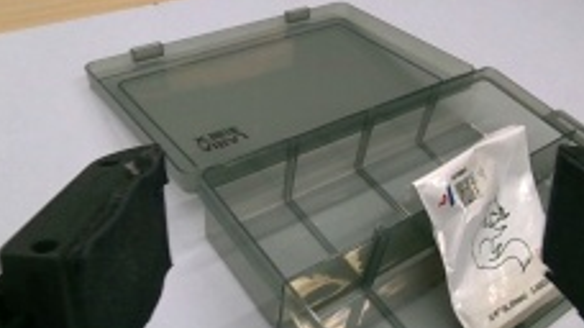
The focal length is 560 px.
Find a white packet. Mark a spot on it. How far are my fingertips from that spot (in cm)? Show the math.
Where the fingertips would meet: at (372, 192), depth ≈ 11.2 cm
White packet: at (480, 193), depth ≈ 24.8 cm
Ahead = object depth − fingertip depth = 24.8 − 11.2 = 13.6 cm
Right of the fingertips ≈ 6.0 cm
Down from the fingertips ≈ 0.3 cm
Total distance = √(ahead² + right² + down²) = √(13.6² + 6.0² + 0.3²) = 14.9 cm
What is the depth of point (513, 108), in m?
0.326
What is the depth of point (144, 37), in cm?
37.0
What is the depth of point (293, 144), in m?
0.263
